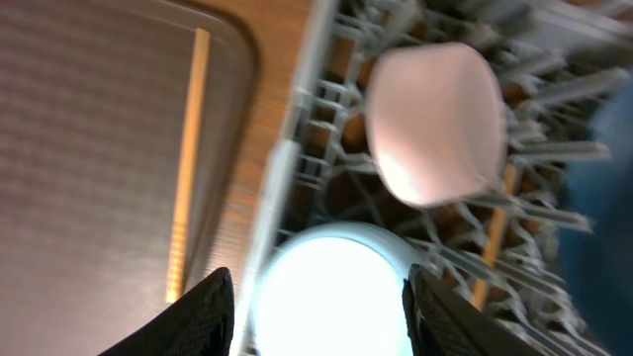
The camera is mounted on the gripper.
Q: With 5 inches more along my pointing direction, would I still be short of the brown serving tray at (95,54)?
A: yes
Q: Along the approach axis only, how far from the fingertips to the thin wooden chopstick at (203,38)? Use a full sentence.
A: The forward distance from the fingertips along the gripper's pointing direction to the thin wooden chopstick at (203,38) is 9.2 inches.
Q: Robot, how far forward along the gripper's axis is the dishwasher rack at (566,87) from your fingertips? Use a full sentence.
A: The fingertips would come level with the dishwasher rack after a forward move of 8.2 inches.
Q: Do we move right or left to line up with the brown serving tray? Use a full sentence.
A: Relative to my fingers, the brown serving tray is on my left.
Q: Work out how far left or right the dishwasher rack is from the claw. Use a full sentence.
A: For the fingers to line up with the dishwasher rack, the hand should shift 8.5 inches right.
Q: Should the TCP slide left or right to align with the thin wooden chopstick at (203,38)? Use a full sentence.
A: The thin wooden chopstick at (203,38) lies to the gripper's left.
